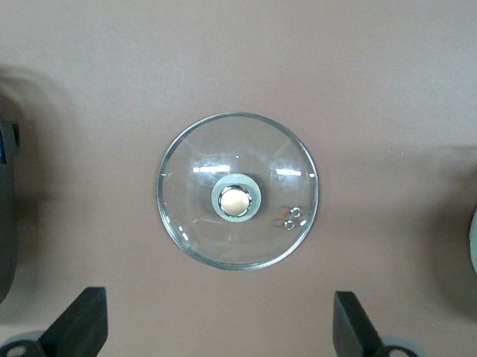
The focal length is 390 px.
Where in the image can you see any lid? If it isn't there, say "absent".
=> 236,190
